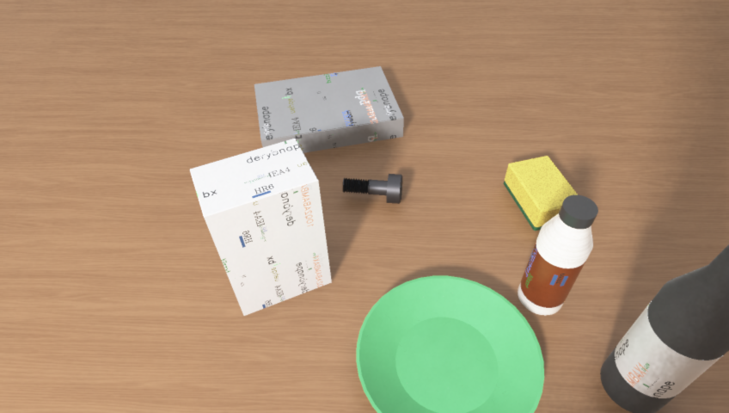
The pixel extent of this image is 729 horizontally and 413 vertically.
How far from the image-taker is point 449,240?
23.51 inches

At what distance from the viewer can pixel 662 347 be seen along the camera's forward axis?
382mm

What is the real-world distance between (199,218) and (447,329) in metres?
0.34

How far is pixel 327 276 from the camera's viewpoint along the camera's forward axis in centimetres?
54.8

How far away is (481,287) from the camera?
522 millimetres

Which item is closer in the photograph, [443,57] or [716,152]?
[716,152]

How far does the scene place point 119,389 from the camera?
18.98 inches

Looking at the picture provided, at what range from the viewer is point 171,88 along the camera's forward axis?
2.724 ft

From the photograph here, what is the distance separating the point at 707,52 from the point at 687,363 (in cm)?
72.5

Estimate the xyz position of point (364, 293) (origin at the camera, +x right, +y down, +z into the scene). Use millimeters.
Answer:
(0, 98, 549)

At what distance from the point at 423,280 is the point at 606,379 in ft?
0.65

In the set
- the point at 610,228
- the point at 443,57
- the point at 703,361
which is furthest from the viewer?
the point at 443,57

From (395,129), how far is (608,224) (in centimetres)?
31.1

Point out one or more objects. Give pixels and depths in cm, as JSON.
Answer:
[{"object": "book", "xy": [328, 110], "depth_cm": 72.1}, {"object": "bolt", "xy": [376, 187], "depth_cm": 62.5}, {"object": "bottle", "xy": [558, 256], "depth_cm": 45.4}, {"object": "plate", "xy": [449, 351], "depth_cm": 49.6}]

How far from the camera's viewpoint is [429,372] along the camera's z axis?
482 mm

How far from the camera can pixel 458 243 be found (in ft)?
1.95

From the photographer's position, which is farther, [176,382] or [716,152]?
[716,152]

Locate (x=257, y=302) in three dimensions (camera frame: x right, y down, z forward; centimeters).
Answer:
(-11.5, 10.3, 52.6)
